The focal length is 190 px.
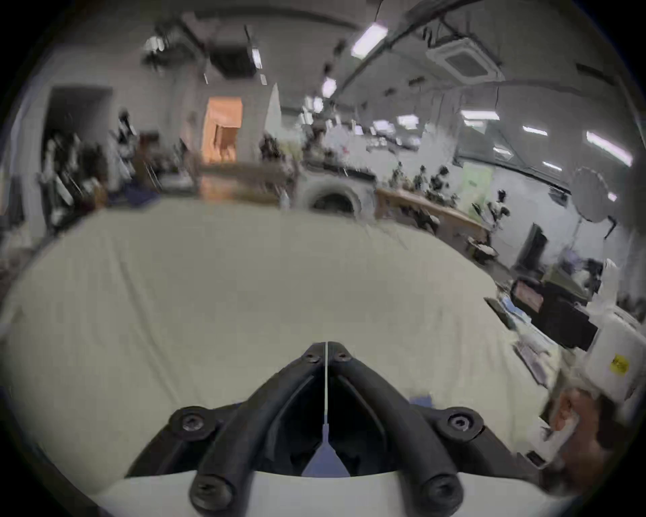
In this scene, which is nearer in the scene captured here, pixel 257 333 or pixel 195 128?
pixel 257 333

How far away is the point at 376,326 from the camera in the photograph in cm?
35.3

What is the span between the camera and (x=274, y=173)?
4.329 feet

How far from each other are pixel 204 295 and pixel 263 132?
6183mm

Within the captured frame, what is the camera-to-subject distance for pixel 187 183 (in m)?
2.773

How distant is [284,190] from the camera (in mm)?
1522

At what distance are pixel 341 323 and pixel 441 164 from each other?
727.7 centimetres

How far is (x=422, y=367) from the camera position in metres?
0.277

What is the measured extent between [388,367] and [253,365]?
21.0 centimetres

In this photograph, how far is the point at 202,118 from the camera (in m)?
4.012

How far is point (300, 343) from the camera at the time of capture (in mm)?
287

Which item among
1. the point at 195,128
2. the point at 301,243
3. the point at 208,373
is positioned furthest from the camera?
the point at 195,128

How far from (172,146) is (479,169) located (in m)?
8.282

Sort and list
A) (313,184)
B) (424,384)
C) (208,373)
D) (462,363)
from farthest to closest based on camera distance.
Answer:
(313,184)
(462,363)
(424,384)
(208,373)

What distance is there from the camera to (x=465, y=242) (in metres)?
3.877

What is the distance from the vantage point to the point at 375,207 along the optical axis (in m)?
1.507

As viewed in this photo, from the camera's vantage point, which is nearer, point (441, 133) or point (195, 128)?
point (195, 128)

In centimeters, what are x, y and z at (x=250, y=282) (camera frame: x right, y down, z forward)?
(-15.4, 5.1, 38.7)

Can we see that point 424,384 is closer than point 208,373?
No

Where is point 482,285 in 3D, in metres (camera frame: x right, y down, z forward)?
(0.693, 0.116, 0.644)

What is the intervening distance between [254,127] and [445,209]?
5615 mm

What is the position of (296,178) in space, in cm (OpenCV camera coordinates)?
(-19.0, -57.5, 127.8)

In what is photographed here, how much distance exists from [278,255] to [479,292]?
754mm
